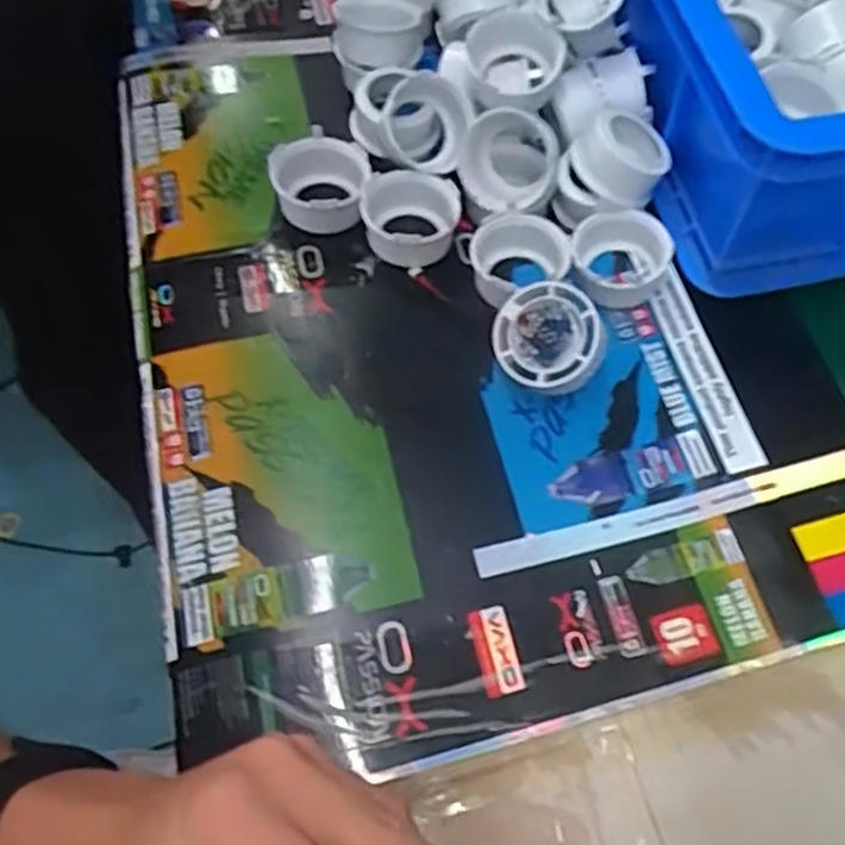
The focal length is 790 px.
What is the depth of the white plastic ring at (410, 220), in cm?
44.8
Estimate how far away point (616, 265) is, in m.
0.427
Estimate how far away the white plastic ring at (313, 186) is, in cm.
45.4
